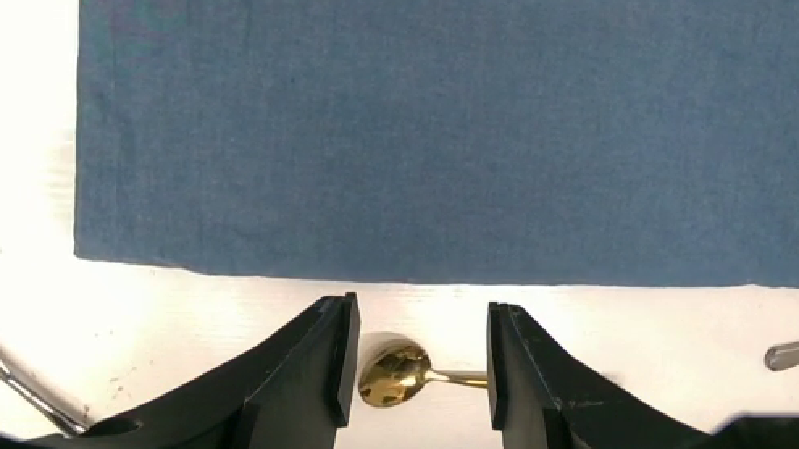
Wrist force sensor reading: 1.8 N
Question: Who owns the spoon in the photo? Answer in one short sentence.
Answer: I can't tell from the photo who owns the spoon.

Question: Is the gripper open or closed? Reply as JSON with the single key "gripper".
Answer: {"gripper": "open"}

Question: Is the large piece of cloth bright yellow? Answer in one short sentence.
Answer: No, the cloth is blue.

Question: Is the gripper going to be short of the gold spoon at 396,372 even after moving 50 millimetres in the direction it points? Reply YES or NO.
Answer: YES.

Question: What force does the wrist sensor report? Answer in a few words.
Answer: 1.8 N

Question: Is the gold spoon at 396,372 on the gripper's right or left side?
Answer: Left.

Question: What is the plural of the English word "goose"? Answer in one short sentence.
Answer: The plural of "goose" is "geese".

